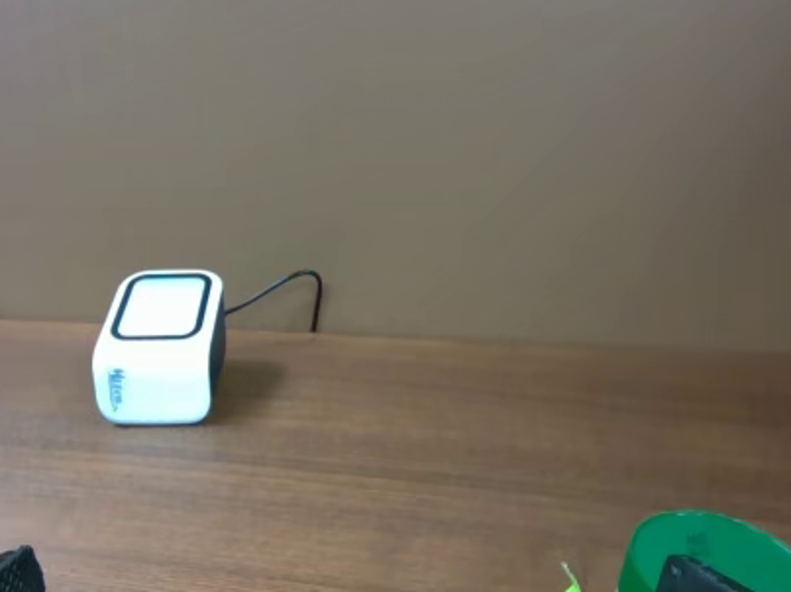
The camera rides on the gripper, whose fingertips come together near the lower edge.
(1) Is the scanner seen at (159, 347) sitting left or right of the fingertips?
Solution: Left.
(2) how far is the scanner seen at (159, 347) in front of gripper along the direction its pointing
Measure in inches.
Solution: 14.5 in.
